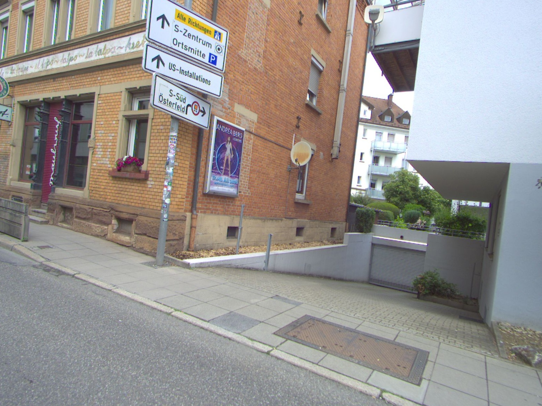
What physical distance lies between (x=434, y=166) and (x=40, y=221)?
1057 cm

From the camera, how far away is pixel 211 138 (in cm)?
831

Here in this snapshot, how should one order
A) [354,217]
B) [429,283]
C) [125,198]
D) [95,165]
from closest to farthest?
1. [125,198]
2. [95,165]
3. [429,283]
4. [354,217]

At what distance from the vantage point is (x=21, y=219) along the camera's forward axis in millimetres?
7289

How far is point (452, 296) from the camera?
1371 cm

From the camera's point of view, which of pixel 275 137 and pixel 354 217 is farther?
pixel 354 217

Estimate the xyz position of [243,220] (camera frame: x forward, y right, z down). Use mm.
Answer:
(9606, -790, 475)

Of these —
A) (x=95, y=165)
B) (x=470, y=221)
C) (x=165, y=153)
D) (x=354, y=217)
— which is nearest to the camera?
(x=165, y=153)

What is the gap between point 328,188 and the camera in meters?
15.3

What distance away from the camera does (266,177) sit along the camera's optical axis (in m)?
10.8

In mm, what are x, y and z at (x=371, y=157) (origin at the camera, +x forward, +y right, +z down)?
(45588, 13607, -5945)

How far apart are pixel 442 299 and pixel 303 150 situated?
24.8 ft

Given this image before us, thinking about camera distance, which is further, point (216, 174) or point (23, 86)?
point (23, 86)

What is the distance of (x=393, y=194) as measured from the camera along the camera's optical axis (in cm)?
3687

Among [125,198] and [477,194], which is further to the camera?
[477,194]

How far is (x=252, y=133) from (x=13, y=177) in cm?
863

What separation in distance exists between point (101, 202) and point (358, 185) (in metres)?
40.4

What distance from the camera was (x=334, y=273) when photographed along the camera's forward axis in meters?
14.3

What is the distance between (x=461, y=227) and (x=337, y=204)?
6.07 meters

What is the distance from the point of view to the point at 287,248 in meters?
11.4

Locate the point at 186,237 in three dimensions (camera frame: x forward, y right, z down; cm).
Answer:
(793, -200, 78)

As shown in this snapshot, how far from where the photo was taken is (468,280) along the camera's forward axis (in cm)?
1441

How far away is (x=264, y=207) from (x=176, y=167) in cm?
388
